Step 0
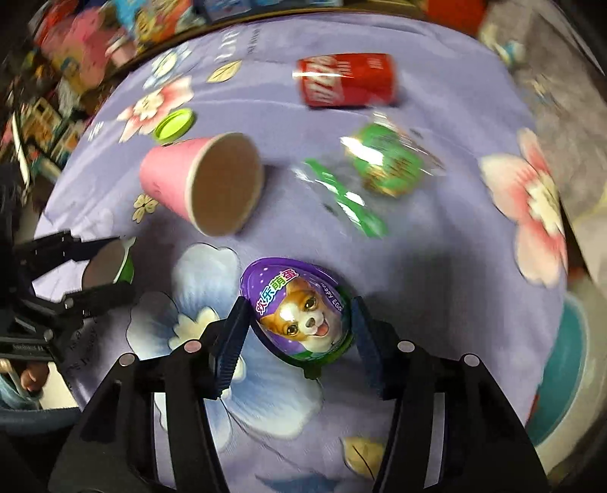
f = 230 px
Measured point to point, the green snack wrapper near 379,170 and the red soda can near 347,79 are 104 mm apart.
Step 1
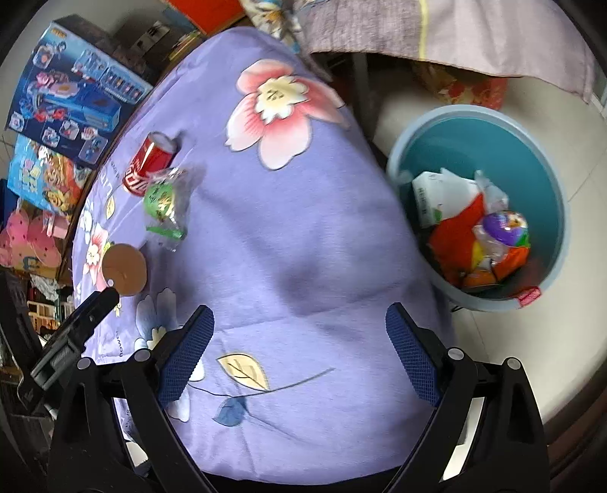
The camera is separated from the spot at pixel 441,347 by 72 mm.
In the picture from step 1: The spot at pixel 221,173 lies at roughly 232 mm from the camera.
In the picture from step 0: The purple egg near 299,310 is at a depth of 102 mm.
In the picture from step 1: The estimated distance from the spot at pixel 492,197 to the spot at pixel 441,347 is 278 mm.
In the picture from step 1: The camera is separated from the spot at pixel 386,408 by 120 mm.
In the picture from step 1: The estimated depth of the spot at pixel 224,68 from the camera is 265 mm.
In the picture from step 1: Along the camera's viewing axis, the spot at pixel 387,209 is 161 mm out.
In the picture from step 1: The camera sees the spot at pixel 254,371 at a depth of 169 mm.
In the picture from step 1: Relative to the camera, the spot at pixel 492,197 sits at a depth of 229 mm.
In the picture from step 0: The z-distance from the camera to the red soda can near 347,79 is 166 mm.
